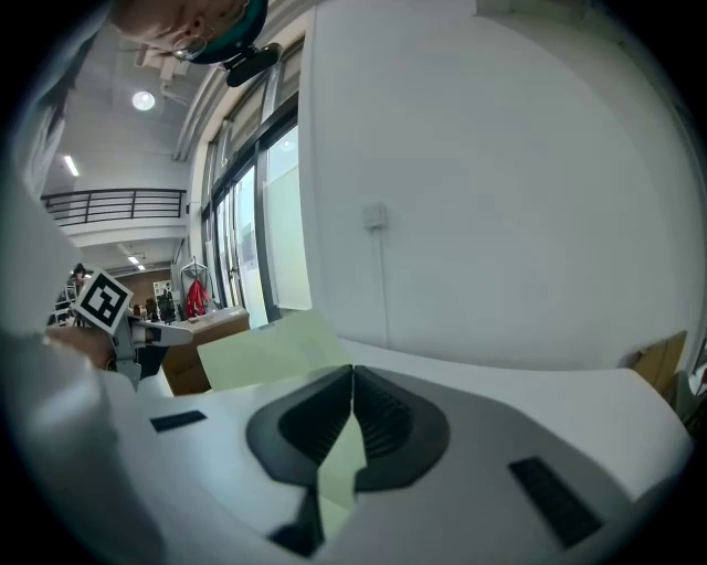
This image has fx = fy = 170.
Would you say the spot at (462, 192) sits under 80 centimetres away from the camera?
yes
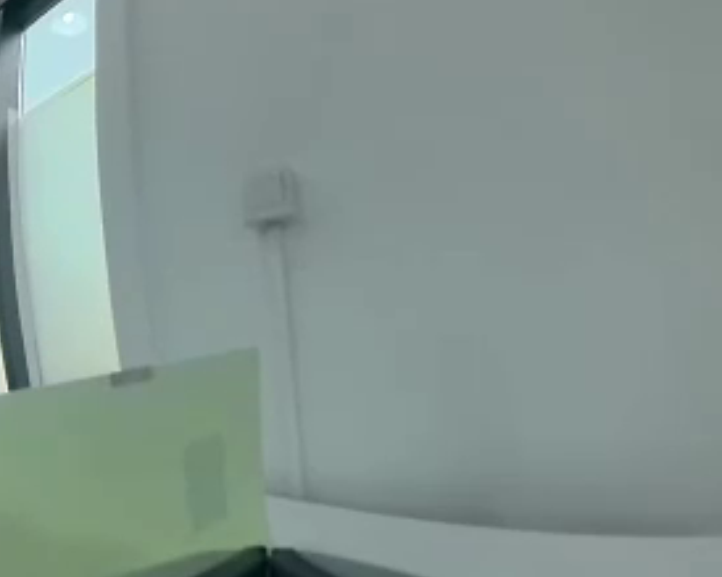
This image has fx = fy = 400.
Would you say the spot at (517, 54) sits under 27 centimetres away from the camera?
no
